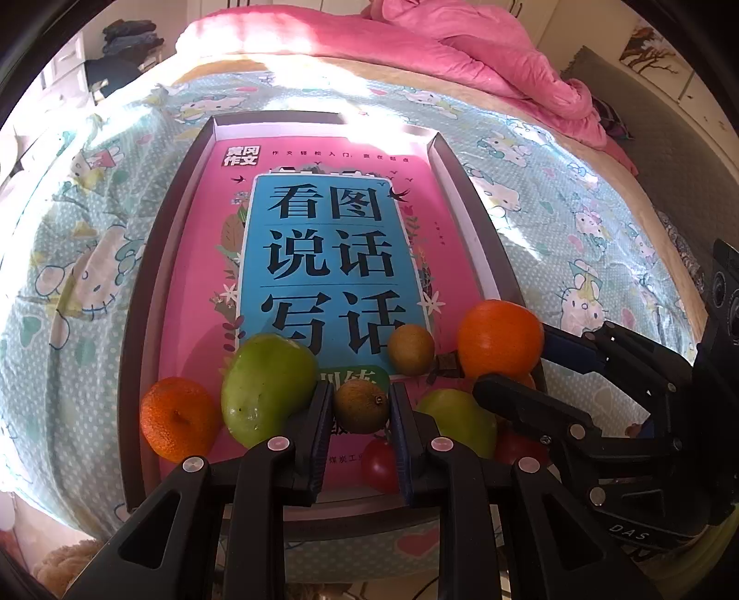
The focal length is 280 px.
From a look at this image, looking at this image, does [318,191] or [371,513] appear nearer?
[371,513]

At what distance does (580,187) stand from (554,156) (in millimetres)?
88

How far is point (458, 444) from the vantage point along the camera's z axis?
7.5cm

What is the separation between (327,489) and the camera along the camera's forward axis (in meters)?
0.120

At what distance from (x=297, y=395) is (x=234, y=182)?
0.173 meters

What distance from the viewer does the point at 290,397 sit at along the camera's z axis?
10.4cm

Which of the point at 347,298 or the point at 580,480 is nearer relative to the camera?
the point at 580,480

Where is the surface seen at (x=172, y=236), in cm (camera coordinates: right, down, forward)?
(-12.4, -5.1, 14.9)

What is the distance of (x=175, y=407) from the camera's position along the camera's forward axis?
9.1 centimetres

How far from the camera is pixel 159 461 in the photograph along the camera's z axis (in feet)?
0.336

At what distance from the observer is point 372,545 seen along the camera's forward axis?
119mm

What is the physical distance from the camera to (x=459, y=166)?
0.211 m

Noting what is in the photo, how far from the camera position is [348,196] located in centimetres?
20.2

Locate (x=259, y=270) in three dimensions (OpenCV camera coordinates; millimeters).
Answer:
(-62, -27, 159)

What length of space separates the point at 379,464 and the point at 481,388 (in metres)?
0.054

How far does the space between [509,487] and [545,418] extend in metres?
0.040

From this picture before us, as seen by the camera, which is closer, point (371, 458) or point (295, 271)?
point (371, 458)

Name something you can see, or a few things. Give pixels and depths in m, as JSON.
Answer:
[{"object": "pink book", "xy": [323, 258], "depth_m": 0.172}, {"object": "small brown fruit", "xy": [360, 406], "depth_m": 0.104}, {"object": "tray", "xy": [138, 295], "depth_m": 0.113}]
